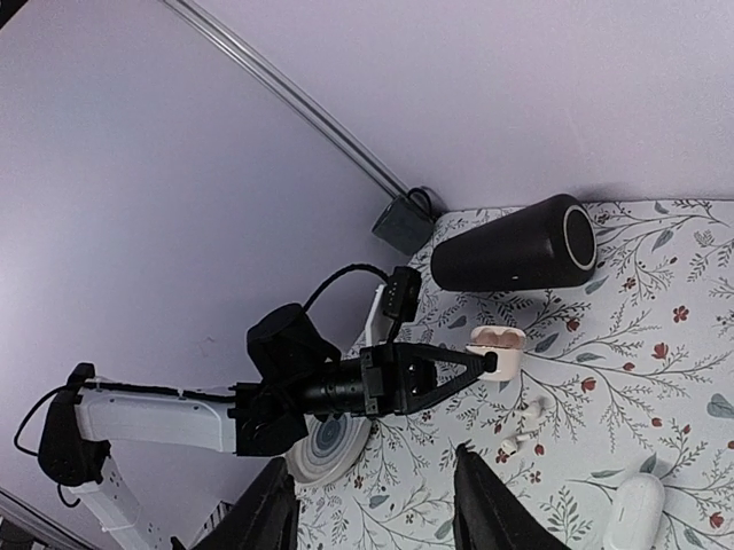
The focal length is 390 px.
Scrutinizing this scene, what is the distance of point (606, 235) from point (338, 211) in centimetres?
48.2

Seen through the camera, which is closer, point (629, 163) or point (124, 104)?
point (629, 163)

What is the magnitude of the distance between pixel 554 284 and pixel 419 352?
0.16 metres

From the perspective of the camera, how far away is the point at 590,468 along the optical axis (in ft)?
0.85

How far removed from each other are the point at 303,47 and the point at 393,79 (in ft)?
0.54

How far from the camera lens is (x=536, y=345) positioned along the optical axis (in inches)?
15.32

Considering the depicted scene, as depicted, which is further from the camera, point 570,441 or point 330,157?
point 330,157

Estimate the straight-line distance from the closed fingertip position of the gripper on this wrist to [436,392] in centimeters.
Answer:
25.1

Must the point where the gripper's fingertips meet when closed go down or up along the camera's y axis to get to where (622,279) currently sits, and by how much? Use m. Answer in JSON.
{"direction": "up", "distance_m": 0.046}

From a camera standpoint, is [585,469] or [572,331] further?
[572,331]

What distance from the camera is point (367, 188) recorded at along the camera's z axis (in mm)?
758

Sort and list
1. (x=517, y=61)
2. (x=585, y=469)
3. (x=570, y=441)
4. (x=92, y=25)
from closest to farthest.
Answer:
(x=585, y=469), (x=570, y=441), (x=517, y=61), (x=92, y=25)

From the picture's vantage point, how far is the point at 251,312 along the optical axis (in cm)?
68.2

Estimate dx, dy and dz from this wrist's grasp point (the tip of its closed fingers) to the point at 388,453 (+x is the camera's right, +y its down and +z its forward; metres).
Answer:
(0.023, 0.171, 0.359)

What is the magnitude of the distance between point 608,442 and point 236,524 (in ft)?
1.02

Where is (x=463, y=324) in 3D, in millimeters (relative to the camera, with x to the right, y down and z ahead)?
(125, 68, 503)

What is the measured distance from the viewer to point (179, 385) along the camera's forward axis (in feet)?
2.08

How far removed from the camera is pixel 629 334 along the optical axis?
306 millimetres

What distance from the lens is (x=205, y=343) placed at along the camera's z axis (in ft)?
2.13

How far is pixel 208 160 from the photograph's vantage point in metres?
0.62

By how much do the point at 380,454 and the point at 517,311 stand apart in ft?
0.81

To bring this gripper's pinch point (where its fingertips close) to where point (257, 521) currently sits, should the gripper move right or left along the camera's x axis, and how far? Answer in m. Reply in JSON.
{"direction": "left", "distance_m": 0.023}

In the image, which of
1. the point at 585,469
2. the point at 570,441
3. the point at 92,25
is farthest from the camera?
the point at 92,25

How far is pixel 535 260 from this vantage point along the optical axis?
367 mm

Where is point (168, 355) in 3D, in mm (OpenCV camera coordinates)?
(-354, 146, 620)

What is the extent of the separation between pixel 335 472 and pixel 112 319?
44.8 centimetres

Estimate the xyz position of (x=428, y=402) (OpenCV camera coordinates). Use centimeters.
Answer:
(5.3, 11.5, 33.2)
